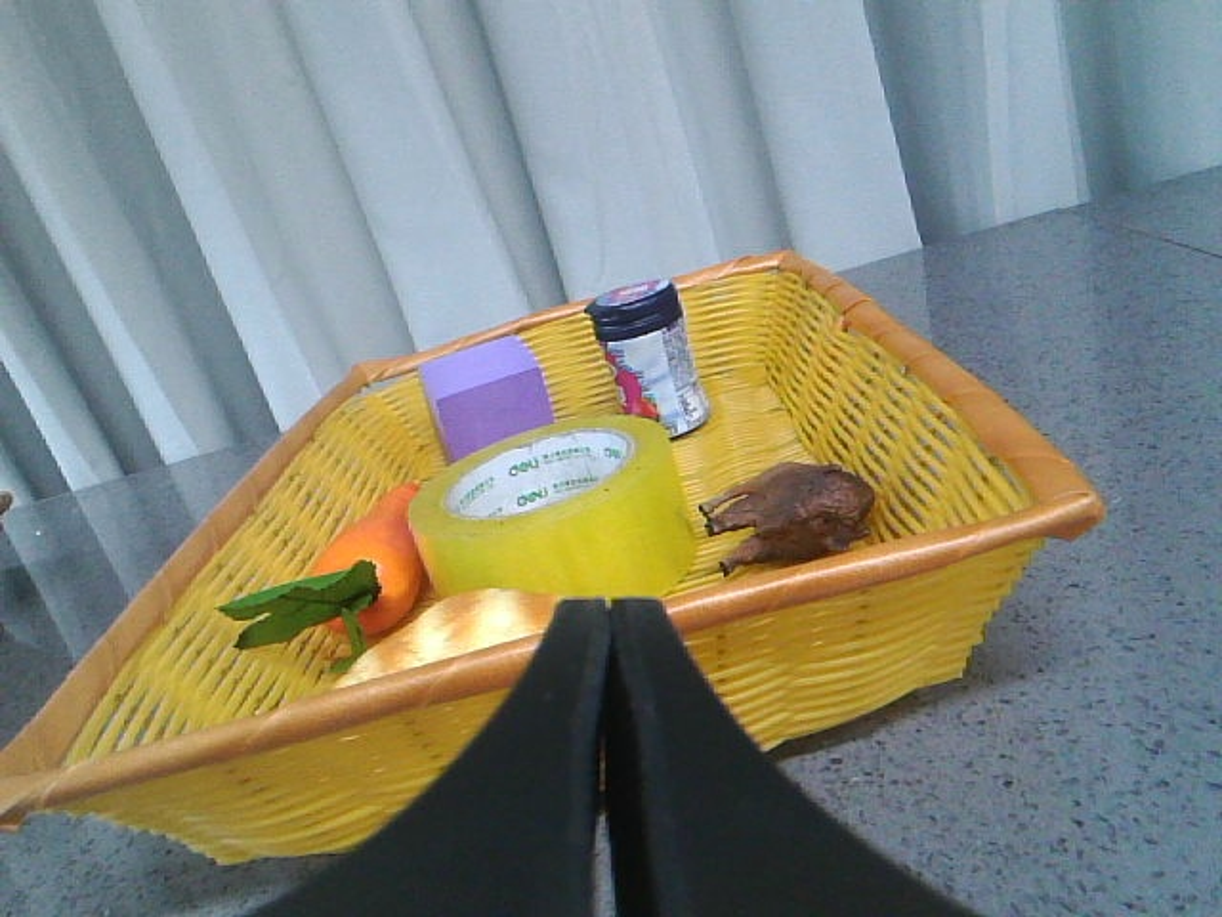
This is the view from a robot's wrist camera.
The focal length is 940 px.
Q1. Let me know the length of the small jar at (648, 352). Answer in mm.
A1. approx. 81 millimetres

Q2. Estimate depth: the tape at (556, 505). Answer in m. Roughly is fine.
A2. approx. 0.34 metres

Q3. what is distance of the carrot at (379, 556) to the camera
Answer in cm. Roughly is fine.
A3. approx. 38 centimetres

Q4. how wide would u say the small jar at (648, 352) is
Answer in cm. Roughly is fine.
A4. approx. 4 centimetres

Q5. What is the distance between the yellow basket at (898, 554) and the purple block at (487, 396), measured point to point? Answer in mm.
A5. approx. 300 millimetres

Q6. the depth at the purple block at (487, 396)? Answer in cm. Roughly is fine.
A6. approx. 48 centimetres

